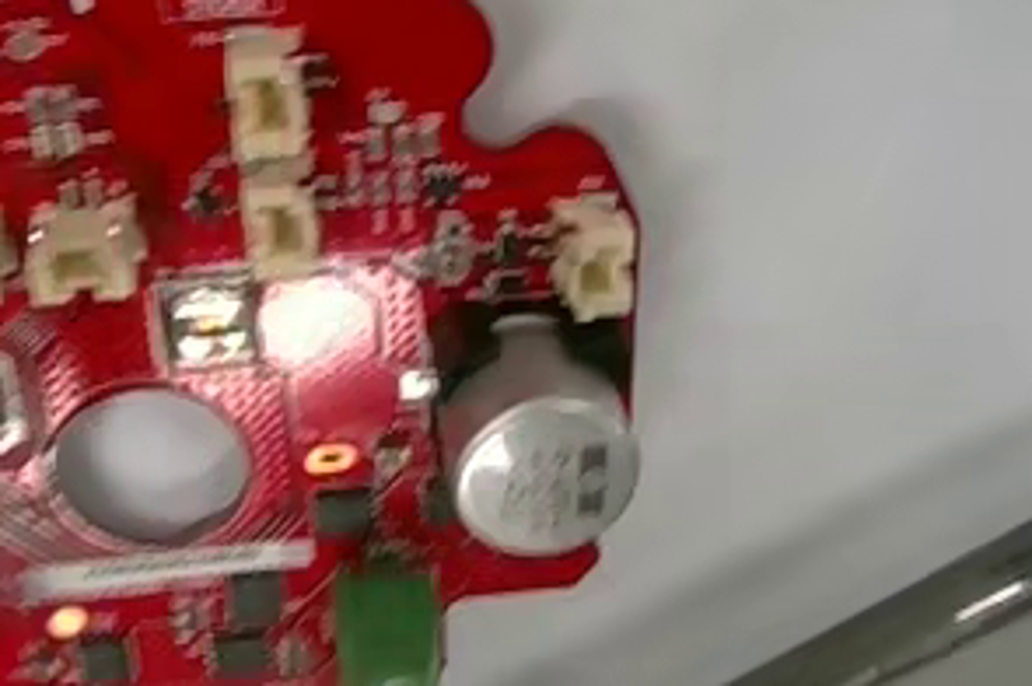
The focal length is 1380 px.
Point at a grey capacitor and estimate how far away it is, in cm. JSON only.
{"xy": [526, 449], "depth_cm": 11.2}
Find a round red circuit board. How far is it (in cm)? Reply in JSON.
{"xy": [281, 176], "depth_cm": 11.2}
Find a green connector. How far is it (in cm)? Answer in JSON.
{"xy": [386, 638], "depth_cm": 13.0}
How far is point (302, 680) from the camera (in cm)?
14.3
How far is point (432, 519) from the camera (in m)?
0.135
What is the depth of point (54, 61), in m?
0.109
